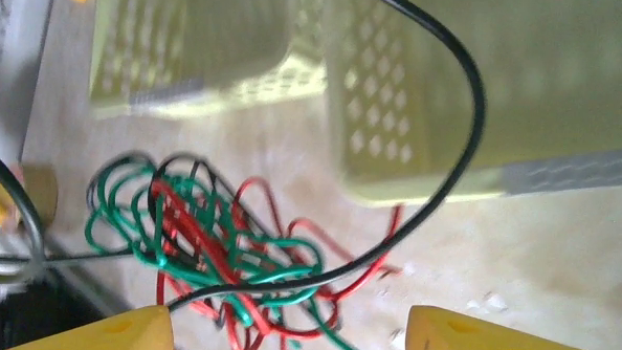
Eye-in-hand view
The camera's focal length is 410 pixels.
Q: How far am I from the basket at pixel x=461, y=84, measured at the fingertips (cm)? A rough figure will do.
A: 18 centimeters
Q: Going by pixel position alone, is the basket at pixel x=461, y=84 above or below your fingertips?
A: above
